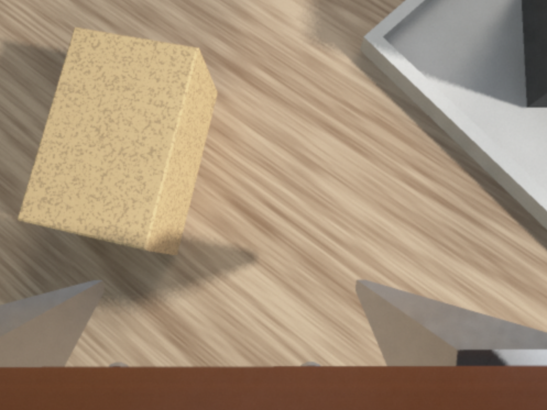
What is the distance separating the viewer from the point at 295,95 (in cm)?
21.1

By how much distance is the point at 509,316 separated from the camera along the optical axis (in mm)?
192

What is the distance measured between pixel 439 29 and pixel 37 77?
195 millimetres

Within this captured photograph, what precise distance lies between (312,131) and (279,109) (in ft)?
0.062

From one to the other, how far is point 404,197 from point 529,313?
69 mm

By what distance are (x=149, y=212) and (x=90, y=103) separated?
0.049m

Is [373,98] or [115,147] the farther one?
[373,98]

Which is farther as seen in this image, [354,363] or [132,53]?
[354,363]

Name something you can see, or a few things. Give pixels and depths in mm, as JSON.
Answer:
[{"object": "box", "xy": [122, 141], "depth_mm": 165}]

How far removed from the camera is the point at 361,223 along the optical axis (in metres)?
0.201

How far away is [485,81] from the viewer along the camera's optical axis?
8.07 inches

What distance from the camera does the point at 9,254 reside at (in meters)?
0.206

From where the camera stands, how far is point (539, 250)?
0.643 feet

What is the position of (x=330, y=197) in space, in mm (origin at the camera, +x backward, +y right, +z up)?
(-203, 25, 3)

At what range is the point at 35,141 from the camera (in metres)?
0.214

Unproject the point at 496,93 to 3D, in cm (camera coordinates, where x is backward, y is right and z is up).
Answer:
(-20.4, 9.8, 4.9)

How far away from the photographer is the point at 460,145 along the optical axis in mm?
203
